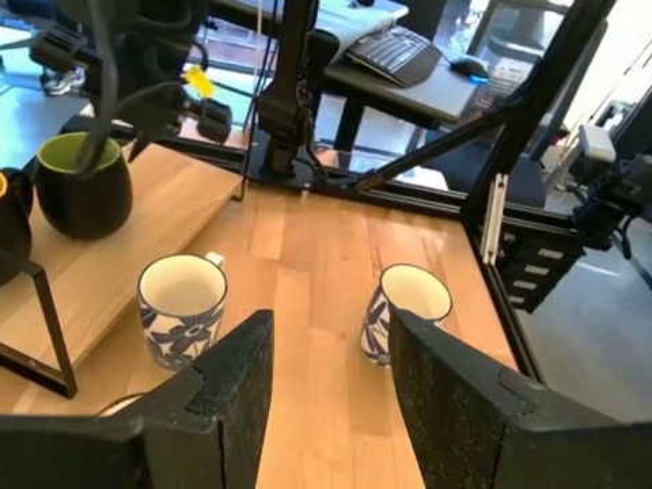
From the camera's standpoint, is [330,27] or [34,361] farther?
[330,27]

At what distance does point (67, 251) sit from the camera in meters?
0.505

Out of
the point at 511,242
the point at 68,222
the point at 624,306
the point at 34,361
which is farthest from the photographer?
the point at 624,306

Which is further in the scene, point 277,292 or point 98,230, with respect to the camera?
point 277,292

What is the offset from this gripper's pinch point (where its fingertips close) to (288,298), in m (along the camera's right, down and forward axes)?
(-0.053, 0.053, 0.490)

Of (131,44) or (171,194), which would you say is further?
(171,194)

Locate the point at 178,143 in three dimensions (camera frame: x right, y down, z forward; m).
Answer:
(-0.272, -0.186, 0.791)

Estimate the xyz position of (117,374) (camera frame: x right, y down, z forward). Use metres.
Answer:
(-0.224, 0.139, 0.452)

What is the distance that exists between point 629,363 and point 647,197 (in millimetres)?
1571

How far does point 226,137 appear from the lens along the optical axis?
1.439 feet

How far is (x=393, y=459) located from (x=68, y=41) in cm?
50.8

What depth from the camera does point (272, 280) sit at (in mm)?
620

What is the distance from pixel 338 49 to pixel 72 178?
0.856m

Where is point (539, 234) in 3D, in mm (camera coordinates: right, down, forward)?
(409, -19, 879)

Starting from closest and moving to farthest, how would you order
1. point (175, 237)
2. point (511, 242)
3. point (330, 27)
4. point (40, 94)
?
point (175, 237), point (511, 242), point (330, 27), point (40, 94)

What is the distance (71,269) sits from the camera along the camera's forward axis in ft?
1.594

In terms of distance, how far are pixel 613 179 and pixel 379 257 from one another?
45.4 cm

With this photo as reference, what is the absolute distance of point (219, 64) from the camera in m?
2.928

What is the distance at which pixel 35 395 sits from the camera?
411 millimetres

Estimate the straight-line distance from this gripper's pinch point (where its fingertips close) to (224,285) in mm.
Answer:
349

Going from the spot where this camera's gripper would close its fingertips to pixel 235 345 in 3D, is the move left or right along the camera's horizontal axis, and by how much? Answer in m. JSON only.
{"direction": "left", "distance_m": 0.018}

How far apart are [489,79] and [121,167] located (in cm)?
125.4

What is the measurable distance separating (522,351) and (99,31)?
2.046 ft

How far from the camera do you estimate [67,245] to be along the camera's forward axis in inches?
20.20

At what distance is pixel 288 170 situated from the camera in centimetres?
79.1

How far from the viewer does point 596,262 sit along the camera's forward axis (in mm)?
2598

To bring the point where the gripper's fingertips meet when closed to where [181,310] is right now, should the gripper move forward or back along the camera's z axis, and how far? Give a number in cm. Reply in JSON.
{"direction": "forward", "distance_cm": 31.5}
